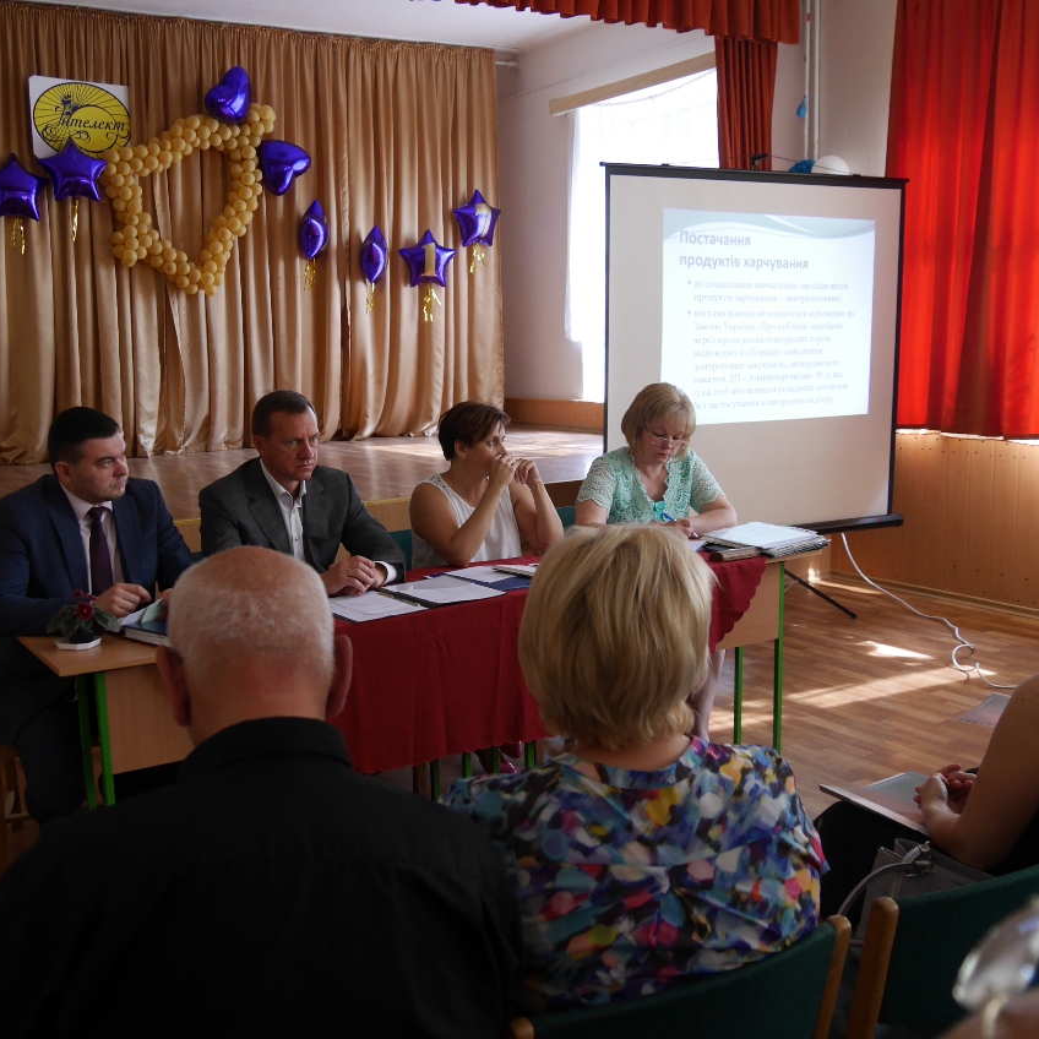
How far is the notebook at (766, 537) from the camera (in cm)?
390.8
